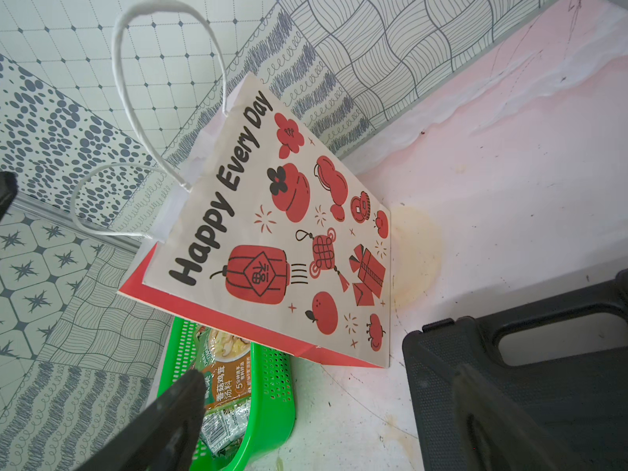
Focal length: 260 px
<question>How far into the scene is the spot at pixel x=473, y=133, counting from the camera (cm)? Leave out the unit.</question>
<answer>36.1</answer>
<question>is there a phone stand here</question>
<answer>no</answer>
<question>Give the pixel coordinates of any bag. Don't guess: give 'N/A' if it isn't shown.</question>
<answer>x=277, y=228</answer>
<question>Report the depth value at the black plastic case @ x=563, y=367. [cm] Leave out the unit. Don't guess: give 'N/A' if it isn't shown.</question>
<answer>16.4</answer>
